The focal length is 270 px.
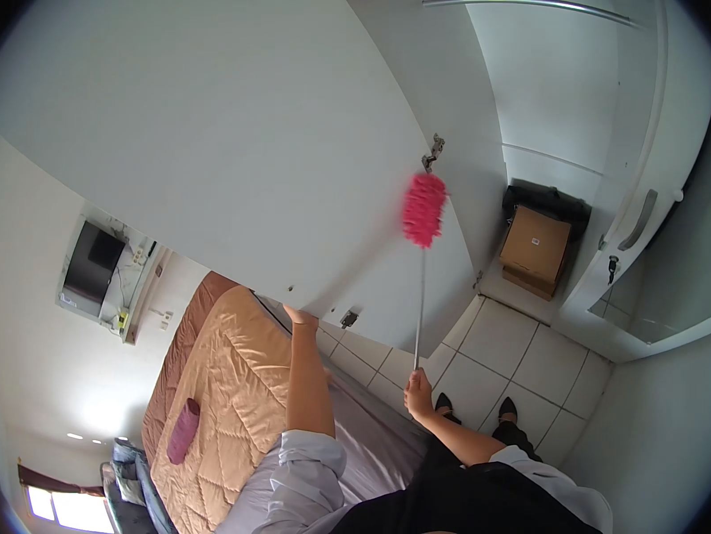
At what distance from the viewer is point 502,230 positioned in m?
1.09

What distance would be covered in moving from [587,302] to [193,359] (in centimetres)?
167.4

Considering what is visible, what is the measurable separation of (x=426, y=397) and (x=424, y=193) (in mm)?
402

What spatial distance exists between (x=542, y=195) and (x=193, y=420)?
1.83m

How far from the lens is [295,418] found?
0.34m

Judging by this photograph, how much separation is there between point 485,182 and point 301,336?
0.73m

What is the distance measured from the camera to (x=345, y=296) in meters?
0.55

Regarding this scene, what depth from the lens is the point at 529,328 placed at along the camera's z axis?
41.52 inches

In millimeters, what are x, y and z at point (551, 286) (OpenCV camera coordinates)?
(767, 74, 862)

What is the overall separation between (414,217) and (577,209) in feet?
2.49

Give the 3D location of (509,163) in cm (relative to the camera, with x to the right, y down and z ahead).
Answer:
(60.4, -40.7, 89.0)

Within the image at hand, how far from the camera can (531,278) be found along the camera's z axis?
90.1cm

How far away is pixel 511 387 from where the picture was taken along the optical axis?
39.17 inches

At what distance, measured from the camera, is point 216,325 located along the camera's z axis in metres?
1.17

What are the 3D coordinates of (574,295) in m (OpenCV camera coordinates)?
(0.608, 0.078, 0.573)

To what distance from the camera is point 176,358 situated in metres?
1.37

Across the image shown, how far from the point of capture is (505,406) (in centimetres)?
96.6

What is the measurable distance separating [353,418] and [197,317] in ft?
3.50
